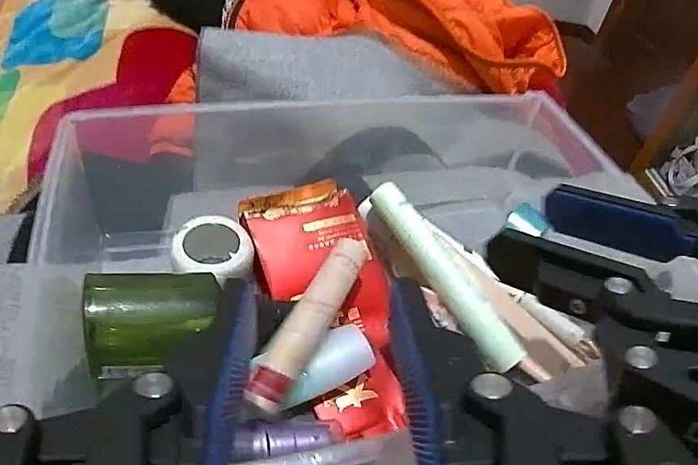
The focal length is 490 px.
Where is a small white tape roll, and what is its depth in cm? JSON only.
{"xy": [214, 245], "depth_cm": 21.4}
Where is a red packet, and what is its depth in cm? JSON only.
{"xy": [362, 408], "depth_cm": 18.3}
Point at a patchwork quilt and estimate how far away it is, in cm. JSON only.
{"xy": [72, 35], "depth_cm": 50.6}
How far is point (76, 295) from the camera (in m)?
0.169
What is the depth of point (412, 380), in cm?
9.1
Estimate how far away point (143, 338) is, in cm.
16.0
